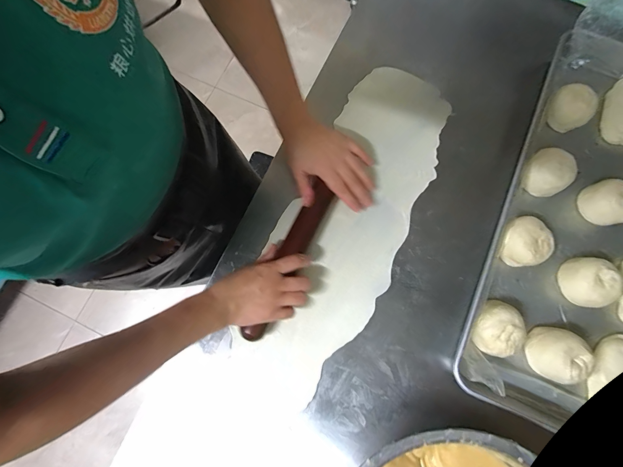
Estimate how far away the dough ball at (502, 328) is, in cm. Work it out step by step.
Opposite edges: (499, 300), (500, 358)
True size ≈ 8.0 cm
Size in the image = √((500 − 499)² + (358 − 300)²) = 58 px
Focal length ≈ 310 px
Distance from the camera = focal length × true size / size in the image = 310 × 8.0 / 58 = 42.8 cm
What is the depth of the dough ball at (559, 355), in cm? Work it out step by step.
Opposite edges: (525, 355), (593, 355)
True size ≈ 9.2 cm
Size in the image = 593 − 525 = 68 px
Distance from the camera = focal length × true size / size in the image = 310 × 9.2 / 68 = 41.9 cm
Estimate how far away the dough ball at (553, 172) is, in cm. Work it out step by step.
Opposite edges: (523, 173), (577, 173)
True size ≈ 8.3 cm
Size in the image = 577 − 523 = 54 px
Distance from the camera = focal length × true size / size in the image = 310 × 8.3 / 54 = 47.6 cm
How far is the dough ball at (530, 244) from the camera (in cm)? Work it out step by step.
Opposite edges: (500, 246), (555, 246)
True size ≈ 8.0 cm
Size in the image = 555 − 500 = 55 px
Distance from the camera = focal length × true size / size in the image = 310 × 8.0 / 55 = 45.1 cm
